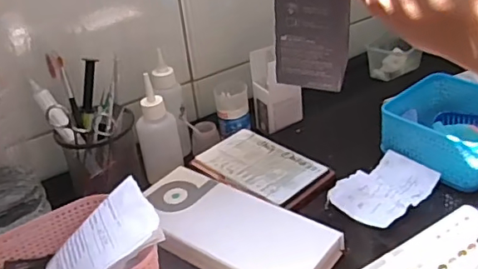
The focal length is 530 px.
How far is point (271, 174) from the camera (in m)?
0.627
